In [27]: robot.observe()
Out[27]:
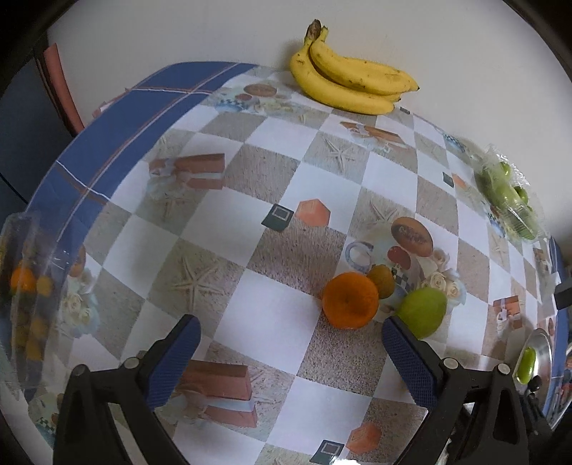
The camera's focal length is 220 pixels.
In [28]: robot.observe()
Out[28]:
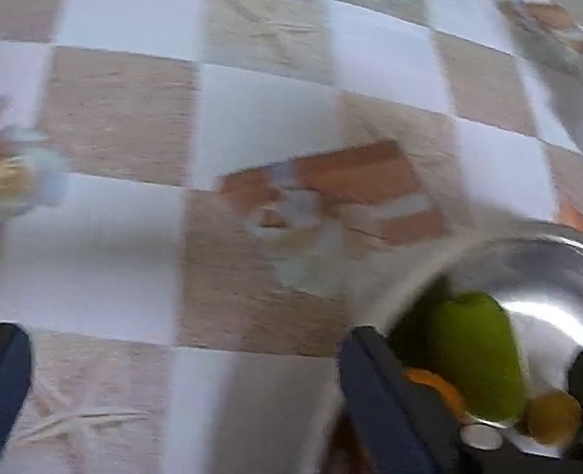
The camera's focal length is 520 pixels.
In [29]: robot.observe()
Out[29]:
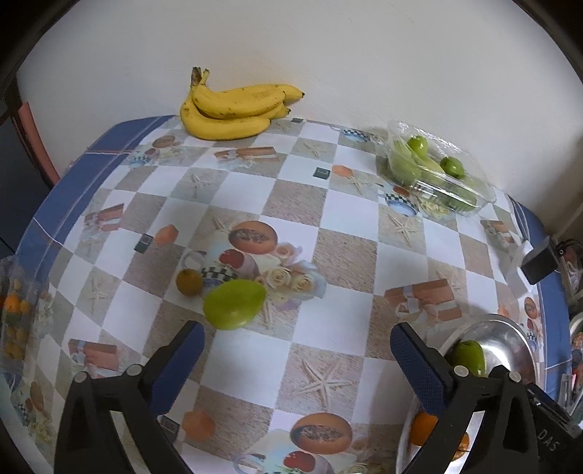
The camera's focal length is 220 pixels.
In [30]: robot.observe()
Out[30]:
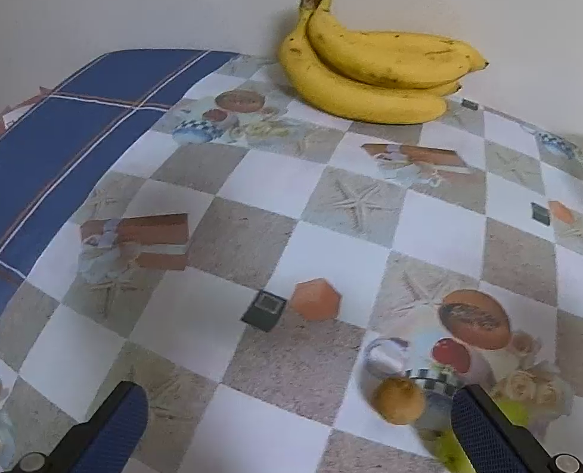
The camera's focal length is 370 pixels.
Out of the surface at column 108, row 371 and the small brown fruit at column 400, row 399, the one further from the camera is the surface at column 108, row 371.
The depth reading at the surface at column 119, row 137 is 0.33 meters.
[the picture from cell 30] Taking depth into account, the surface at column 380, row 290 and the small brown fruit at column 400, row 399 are 0.08 meters apart.
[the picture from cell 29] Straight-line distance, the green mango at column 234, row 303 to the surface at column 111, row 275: 0.17 meters.
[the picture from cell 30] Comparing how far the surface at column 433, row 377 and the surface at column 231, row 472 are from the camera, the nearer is the surface at column 231, row 472.
